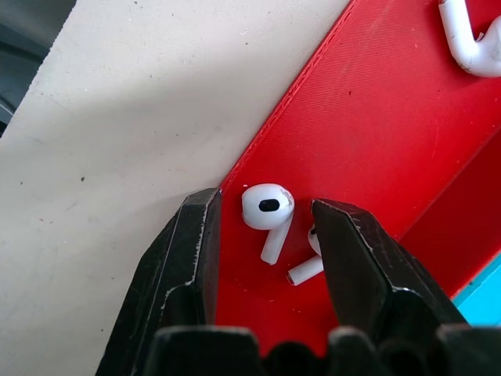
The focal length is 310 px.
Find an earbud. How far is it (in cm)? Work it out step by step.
Position in the image: (267, 203)
Edges: (268, 183), (268, 262)
Apparent size = 262 − 183 = 79 px
Physical size ≈ 2.8 cm
Distance = focal length × physical size ÷ apparent size = 310 × 2.8 ÷ 79 = 11.0 cm
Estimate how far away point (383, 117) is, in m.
0.105
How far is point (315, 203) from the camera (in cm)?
10.7
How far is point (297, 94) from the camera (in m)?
0.100
